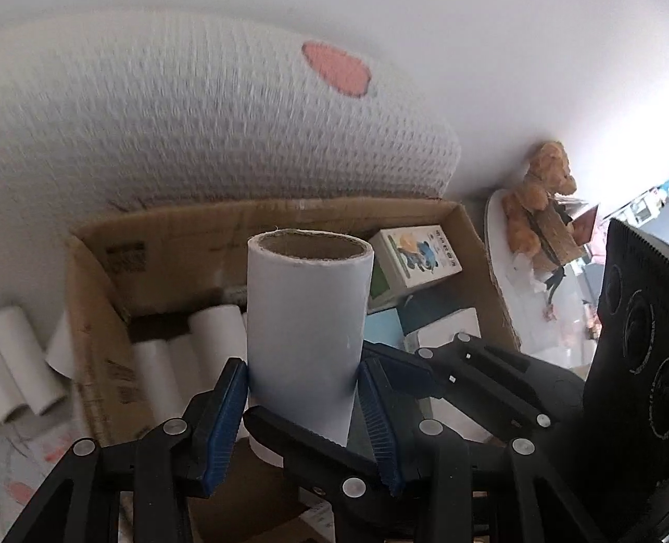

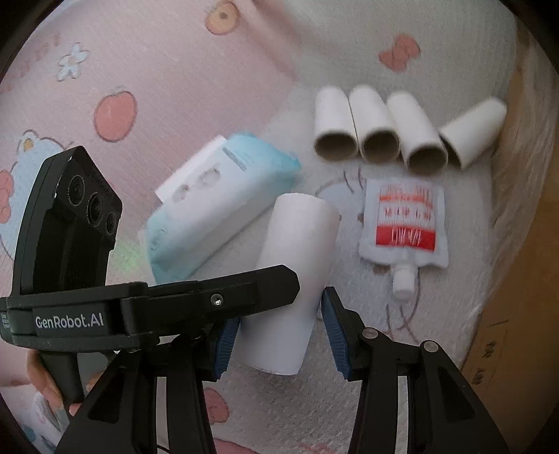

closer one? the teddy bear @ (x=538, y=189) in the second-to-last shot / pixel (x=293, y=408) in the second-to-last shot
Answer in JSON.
{"estimate": "pixel (x=293, y=408) in the second-to-last shot"}
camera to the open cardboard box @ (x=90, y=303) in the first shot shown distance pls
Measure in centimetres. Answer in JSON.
{"estimate_cm": 12}
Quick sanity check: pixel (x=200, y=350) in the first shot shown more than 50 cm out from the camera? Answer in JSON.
{"estimate": false}
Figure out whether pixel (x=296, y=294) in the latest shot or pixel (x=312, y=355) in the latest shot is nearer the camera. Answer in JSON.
{"estimate": "pixel (x=296, y=294) in the latest shot"}
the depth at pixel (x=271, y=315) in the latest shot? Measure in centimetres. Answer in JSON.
{"estimate_cm": 10}
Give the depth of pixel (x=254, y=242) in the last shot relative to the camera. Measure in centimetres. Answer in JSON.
{"estimate_cm": 18}
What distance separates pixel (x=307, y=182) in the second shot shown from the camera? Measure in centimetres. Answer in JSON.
{"estimate_cm": 19}
